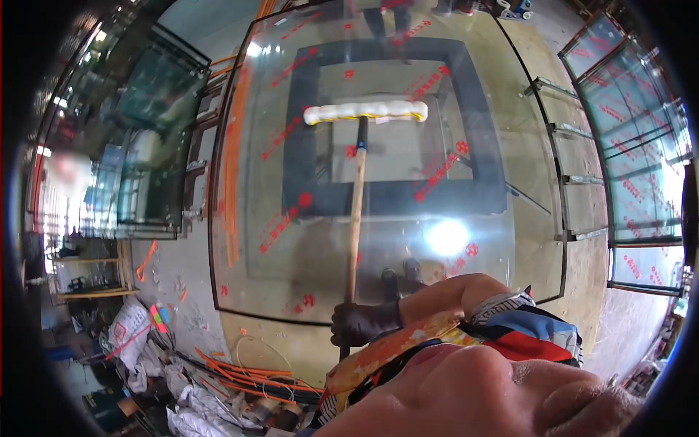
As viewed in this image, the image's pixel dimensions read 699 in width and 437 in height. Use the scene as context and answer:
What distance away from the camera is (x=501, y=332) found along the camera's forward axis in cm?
19.0

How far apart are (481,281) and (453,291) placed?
53 mm

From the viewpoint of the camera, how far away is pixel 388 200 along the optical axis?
660mm

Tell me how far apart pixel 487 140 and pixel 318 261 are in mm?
1037

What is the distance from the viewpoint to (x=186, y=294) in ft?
4.704

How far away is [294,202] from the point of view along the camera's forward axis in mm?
660

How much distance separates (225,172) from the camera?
1.439 m

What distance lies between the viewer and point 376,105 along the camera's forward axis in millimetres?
586

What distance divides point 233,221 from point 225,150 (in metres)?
0.555

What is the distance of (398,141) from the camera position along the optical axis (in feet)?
3.432

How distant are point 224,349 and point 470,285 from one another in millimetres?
1865

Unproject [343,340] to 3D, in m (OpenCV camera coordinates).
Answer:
(-0.032, 0.260, 0.412)

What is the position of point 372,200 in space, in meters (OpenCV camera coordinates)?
(0.043, -0.046, 0.687)

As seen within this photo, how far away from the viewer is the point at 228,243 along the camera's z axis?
4.558 feet

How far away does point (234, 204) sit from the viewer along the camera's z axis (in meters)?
1.432

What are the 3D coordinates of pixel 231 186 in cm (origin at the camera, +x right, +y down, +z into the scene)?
(-93.4, -21.4, 144.9)
